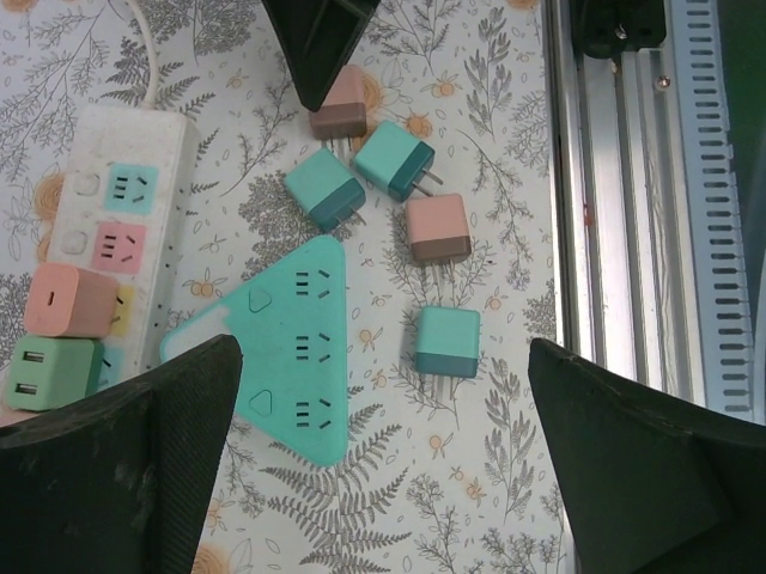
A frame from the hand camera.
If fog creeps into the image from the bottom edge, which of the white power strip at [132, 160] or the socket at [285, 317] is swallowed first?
the socket
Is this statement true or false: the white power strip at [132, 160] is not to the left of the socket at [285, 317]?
false
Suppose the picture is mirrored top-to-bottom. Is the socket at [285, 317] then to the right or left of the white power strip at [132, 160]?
right
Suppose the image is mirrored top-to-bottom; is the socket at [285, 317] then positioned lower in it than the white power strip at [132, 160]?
no
